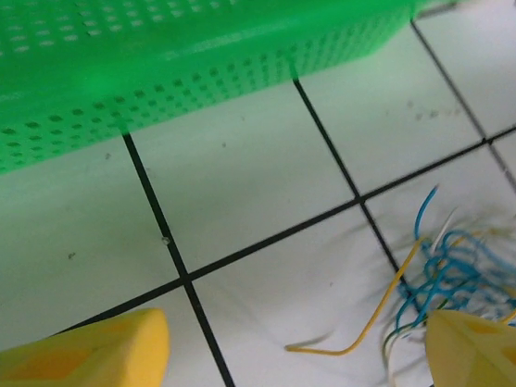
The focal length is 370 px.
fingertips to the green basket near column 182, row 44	0.031 meters left / 0.065 meters up / 0.036 meters forward
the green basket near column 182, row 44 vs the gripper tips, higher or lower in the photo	higher
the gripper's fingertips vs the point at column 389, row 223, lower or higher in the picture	lower
